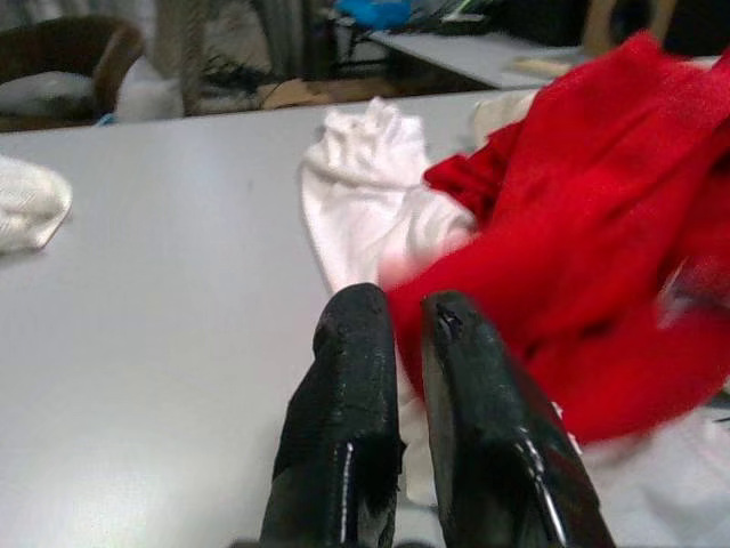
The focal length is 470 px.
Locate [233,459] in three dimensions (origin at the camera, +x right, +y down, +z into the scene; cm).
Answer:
(-5.9, 8.0, 20.1)

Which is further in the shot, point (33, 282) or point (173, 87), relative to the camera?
point (173, 87)

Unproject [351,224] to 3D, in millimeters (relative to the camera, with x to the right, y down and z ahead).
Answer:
(-12, -39, 350)

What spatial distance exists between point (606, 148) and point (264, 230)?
23.9 centimetres

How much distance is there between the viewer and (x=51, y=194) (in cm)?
36.9

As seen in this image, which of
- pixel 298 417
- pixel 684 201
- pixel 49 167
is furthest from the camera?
pixel 49 167

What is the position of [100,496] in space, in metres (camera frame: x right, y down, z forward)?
(-0.110, 0.090, 0.188)

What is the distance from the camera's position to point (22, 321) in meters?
0.27

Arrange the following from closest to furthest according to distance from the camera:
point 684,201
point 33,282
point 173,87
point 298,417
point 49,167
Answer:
point 298,417
point 684,201
point 33,282
point 49,167
point 173,87

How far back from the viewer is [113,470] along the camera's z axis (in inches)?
7.74

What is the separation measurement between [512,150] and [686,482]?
0.21 meters

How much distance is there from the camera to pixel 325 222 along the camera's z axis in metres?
0.36

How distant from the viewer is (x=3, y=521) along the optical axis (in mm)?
181

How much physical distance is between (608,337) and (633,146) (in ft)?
0.31

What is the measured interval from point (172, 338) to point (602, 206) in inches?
9.10

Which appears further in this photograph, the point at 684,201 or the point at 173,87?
the point at 173,87

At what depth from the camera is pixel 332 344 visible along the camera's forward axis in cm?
7.2

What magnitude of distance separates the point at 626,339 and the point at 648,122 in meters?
0.11

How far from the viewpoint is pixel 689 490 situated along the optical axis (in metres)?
0.16

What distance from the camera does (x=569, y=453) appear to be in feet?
0.20

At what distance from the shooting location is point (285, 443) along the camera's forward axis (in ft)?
0.20

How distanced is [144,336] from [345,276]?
0.12 meters
